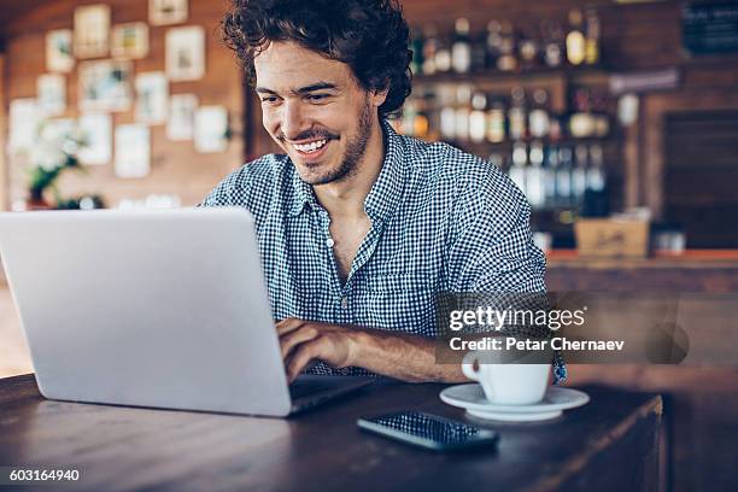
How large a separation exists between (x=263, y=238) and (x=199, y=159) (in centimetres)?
493

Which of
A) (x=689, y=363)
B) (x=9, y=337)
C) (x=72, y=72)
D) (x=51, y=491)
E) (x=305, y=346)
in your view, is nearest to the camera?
(x=51, y=491)

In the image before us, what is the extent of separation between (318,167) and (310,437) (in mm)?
828

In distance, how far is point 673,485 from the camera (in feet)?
8.51

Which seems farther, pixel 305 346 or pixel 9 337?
pixel 9 337

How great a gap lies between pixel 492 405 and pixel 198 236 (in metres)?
0.43

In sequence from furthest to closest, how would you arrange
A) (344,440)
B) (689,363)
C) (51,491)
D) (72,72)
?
(72,72) → (689,363) → (344,440) → (51,491)

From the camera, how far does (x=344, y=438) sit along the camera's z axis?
1.05 metres

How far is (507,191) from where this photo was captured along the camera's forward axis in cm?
182

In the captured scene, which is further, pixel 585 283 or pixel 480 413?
pixel 585 283

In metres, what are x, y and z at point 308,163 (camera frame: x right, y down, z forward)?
(-0.12, -0.16, 1.78)

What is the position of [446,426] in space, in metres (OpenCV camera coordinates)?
(0.09, 0.21, 1.05)

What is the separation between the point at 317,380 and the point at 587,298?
2.31 meters

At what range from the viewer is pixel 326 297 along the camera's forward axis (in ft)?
5.92

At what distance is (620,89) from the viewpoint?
217 inches

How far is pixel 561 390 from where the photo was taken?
1.27 metres

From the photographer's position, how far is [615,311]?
3502 millimetres

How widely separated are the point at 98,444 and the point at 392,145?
1.06 meters

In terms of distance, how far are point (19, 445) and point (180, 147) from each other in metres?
5.87

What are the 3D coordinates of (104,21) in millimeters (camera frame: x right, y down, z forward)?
(-2052, -1744, 6941)

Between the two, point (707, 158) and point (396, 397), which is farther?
point (707, 158)

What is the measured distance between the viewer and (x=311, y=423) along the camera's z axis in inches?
44.4

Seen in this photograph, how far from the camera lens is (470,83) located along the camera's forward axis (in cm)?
571
